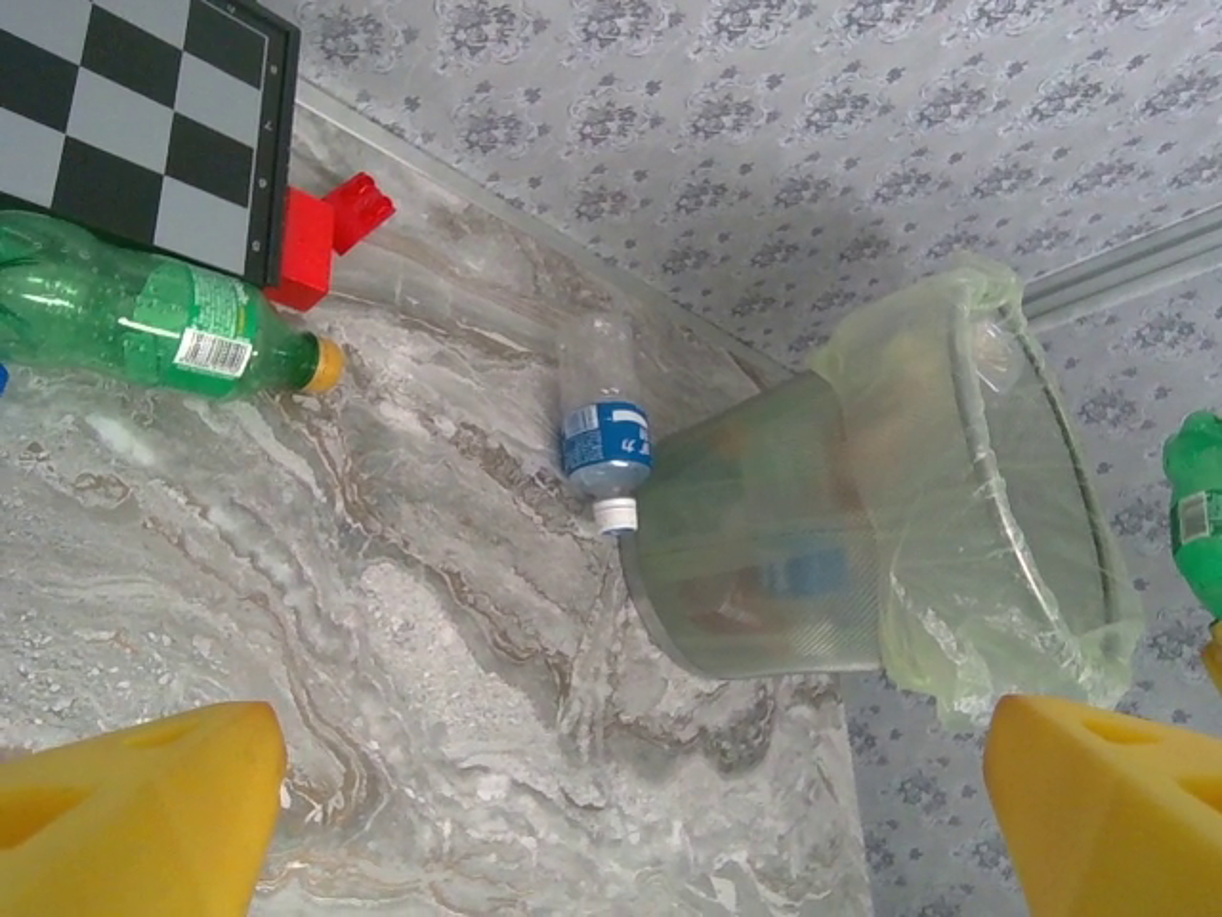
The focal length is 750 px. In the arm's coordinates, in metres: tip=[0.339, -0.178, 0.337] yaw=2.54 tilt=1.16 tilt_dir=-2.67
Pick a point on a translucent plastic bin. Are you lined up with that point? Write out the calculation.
Translucent plastic bin: at (892, 511)
Spot straight below the gripper: (16, 815)
Offset right in the image ≈ 0.314 m
Offset up in the image ≈ 0.162 m
Image right, in the arm's axes = (cos(yaw), sin(yaw)) = (cos(2.54), sin(2.54)) = (-0.824, 0.566)
Image up, in the arm's axes = (-sin(yaw), cos(yaw)) = (-0.566, -0.824)
Move = offset right × image right + offset up × image up = 0.314 × (-0.824, 0.566) + 0.162 × (-0.566, -0.824) = (-0.350, 0.044) m
Goal = tip + move = (0.339, -0.178) + (-0.350, 0.044) = (-0.011, -0.134) m
Length of the move = √((-0.350)² + 0.044²) = 0.353 m
Lined up (within 0.02 m)? 0.353 ≥ 0.02, so no
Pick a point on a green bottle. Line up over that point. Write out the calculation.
Green bottle: at (86, 304)
Spot straight below the gripper: (16, 815)
Offset right in the image ≈ -0.049 m (measured parallel to the ground, though from here the point appears right of the landing spot)
Offset up in the image ≈ 0.186 m
Image right, in the arm's axes = (cos(yaw), sin(yaw)) = (cos(2.54), sin(2.54)) = (-0.824, 0.566)
Image up, in the arm's axes = (-sin(yaw), cos(yaw)) = (-0.566, -0.824)
Move = offset right × image right + offset up × image up = -0.049 × (-0.824, 0.566) + 0.186 × (-0.566, -0.824) = (-0.065, -0.181) m
Goal = tip + move = (0.339, -0.178) + (-0.065, -0.181) = (0.274, -0.359) m
Length of the move = √((-0.065)² + (-0.181)²) = 0.192 m
Lined up to begin with (within 0.02 m)? 0.192 ≥ 0.02, so no
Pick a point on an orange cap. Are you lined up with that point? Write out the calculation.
Orange cap: at (329, 371)
Spot straight below the gripper: (16, 815)
Offset right in the image ≈ 0.063 m
Offset up in the image ≈ 0.219 m
Image right, in the arm's axes = (cos(yaw), sin(yaw)) = (cos(2.54), sin(2.54)) = (-0.824, 0.566)
Image up, in the arm's axes = (-sin(yaw), cos(yaw)) = (-0.566, -0.824)
Move = offset right × image right + offset up × image up = 0.063 × (-0.824, 0.566) + 0.219 × (-0.566, -0.824) = (-0.176, -0.145) m
Goal = tip + move = (0.339, -0.178) + (-0.176, -0.145) = (0.163, -0.323) m
Length of the move = √((-0.176)² + (-0.145)²) = 0.228 m
Lined up (within 0.02 m)? 0.228 ≥ 0.02, so no
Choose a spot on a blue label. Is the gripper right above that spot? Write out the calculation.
Blue label: at (608, 430)
Spot straight below the gripper: (16, 815)
Offset right in the image ≈ 0.254 m
Offset up in the image ≈ 0.255 m
Image right, in the arm's axes = (cos(yaw), sin(yaw)) = (cos(2.54), sin(2.54)) = (-0.824, 0.566)
Image up, in the arm's axes = (-sin(yaw), cos(yaw)) = (-0.566, -0.824)
Move = offset right × image right + offset up × image up = 0.254 × (-0.824, 0.566) + 0.255 × (-0.566, -0.824) = (-0.354, -0.066) m
Goal = tip + move = (0.339, -0.178) + (-0.354, -0.066) = (-0.015, -0.244) m
Length of the move = √((-0.354)² + (-0.066)²) = 0.360 m
Lined up (within 0.02 m)? 0.360 ≥ 0.02, so no
